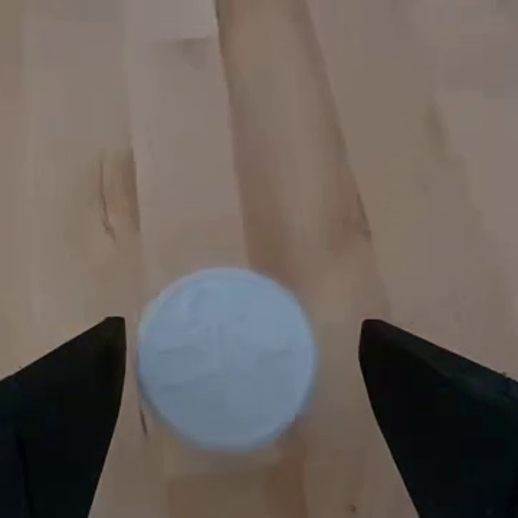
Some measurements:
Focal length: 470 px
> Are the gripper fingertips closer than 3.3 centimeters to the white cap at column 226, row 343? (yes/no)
Yes
